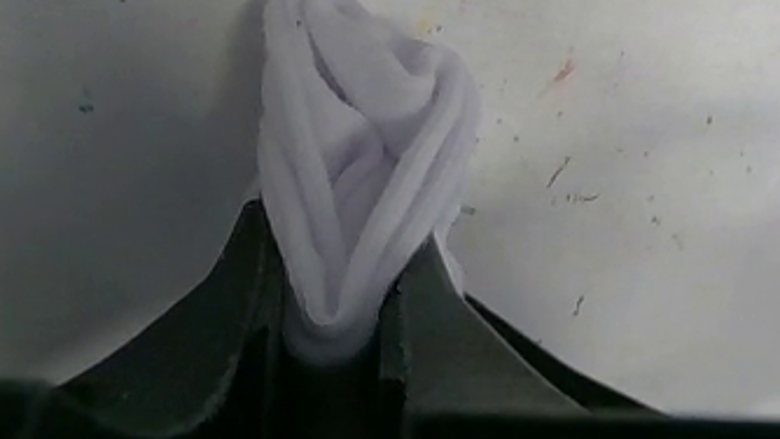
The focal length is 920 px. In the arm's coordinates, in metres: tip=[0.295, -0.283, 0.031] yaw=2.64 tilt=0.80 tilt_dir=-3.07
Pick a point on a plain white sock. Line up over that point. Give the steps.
Plain white sock: at (358, 150)
Spot straight below the gripper: (279, 176)
Error right in the image ≈ -0.002 m
Error up in the image ≈ 0.017 m
Image right, in the arm's axes = (cos(yaw), sin(yaw)) = (cos(2.64), sin(2.64)) = (-0.877, 0.481)
Image up, in the arm's axes = (-sin(yaw), cos(yaw)) = (-0.481, -0.877)
Move = error right × image right + error up × image up = -0.002 × (-0.877, 0.481) + 0.017 × (-0.481, -0.877) = (-0.006, -0.016) m
Target = tip + move = (0.295, -0.283) + (-0.006, -0.016) = (0.289, -0.299) m
Length of the move = √((-0.006)² + (-0.016)²) = 0.017 m
Lined up to begin with (within 0.02 m)? 0.017 < 0.02, so yes
